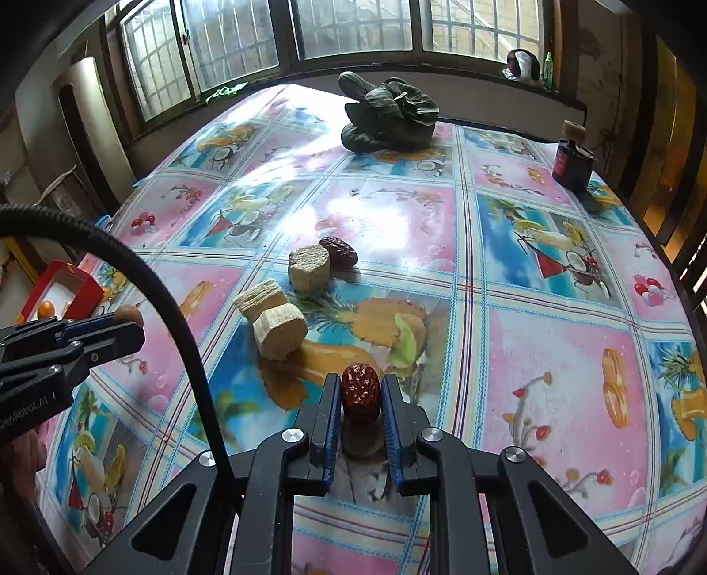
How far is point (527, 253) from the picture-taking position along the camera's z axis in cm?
18.0

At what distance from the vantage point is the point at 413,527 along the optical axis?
0.09 m

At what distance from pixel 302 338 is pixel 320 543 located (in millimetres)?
107

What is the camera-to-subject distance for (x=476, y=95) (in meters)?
0.77

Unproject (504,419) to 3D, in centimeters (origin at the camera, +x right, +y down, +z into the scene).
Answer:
(7.5, 5.2, 11.5)

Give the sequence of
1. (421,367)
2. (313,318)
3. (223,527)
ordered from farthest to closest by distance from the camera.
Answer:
1. (313,318)
2. (421,367)
3. (223,527)

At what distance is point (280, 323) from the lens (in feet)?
0.42

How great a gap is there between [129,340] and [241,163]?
1.021 feet

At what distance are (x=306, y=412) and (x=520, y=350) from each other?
121 millimetres

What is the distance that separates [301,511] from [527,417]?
0.12 metres

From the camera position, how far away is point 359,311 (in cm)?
16.4

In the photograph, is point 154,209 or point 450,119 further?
point 450,119

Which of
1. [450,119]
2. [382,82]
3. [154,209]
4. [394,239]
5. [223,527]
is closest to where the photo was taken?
[223,527]

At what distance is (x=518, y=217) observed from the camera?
0.689 ft

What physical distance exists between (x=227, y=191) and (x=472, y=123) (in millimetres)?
472

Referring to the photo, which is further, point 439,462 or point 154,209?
point 154,209

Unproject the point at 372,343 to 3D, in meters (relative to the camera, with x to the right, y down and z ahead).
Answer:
(0.009, 0.016, 0.150)

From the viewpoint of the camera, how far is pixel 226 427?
126 mm

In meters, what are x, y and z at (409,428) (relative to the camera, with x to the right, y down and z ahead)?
(0.018, 0.037, 0.083)

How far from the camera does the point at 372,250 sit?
0.19m

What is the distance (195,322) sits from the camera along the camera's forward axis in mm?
171

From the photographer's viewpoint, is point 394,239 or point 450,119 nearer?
point 394,239

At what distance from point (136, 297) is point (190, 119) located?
157.4cm
